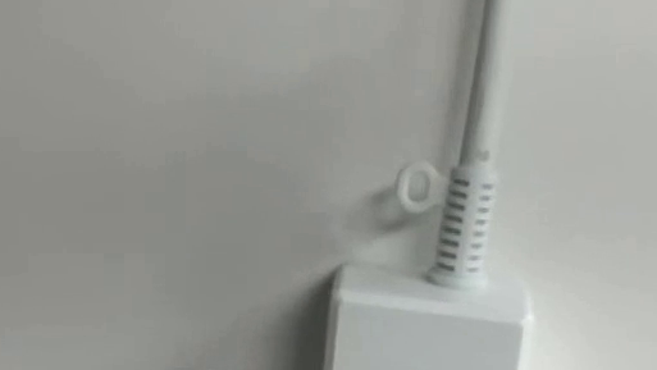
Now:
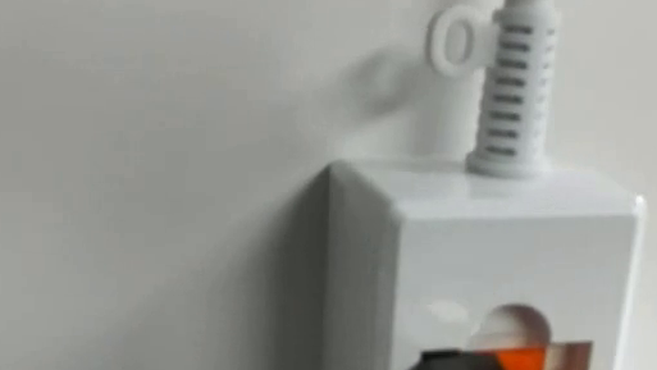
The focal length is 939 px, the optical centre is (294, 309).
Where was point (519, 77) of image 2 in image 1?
[459, 216]
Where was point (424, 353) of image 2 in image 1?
out of view
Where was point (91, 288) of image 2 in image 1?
[172, 322]
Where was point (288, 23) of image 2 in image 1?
[318, 163]
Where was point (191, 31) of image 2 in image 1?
[251, 163]
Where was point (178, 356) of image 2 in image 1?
out of view
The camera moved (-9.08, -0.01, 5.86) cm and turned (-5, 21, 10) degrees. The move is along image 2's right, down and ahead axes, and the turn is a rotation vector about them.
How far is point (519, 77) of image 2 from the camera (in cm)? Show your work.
In image 1: (459, 216)
Lens distortion: small
With the camera's turn undone = (459, 216) rotated by (5, -21, -10) degrees = (86, 134)
Shift in x = 86 - 519 = -433 px
Pixels from centre = 86 - 294 = -208 px
Depth = (focal length * move right - pixels from centre * move ahead) / shift = (939 * (-9.08) - (-208) * 5.86) / (-433) = (-8526.12 - (-1218.88)) / (-433) = -7307.24 / (-433) = 16.9 cm
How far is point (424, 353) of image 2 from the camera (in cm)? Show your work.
In image 1: out of view, so can't triangulate
Depth ~ 16.4 cm
